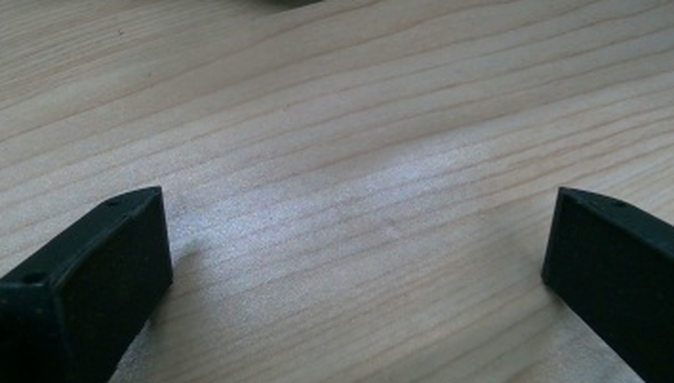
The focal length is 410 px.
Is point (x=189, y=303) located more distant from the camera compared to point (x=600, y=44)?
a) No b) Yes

a

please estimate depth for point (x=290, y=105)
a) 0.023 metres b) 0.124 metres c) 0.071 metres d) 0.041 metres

b

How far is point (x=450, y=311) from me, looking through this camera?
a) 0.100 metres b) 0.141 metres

a

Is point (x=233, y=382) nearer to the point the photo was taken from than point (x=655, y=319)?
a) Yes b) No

b

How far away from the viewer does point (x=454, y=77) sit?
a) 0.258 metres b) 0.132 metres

b

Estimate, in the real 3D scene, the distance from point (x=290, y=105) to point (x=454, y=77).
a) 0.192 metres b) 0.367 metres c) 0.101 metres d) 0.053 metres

d

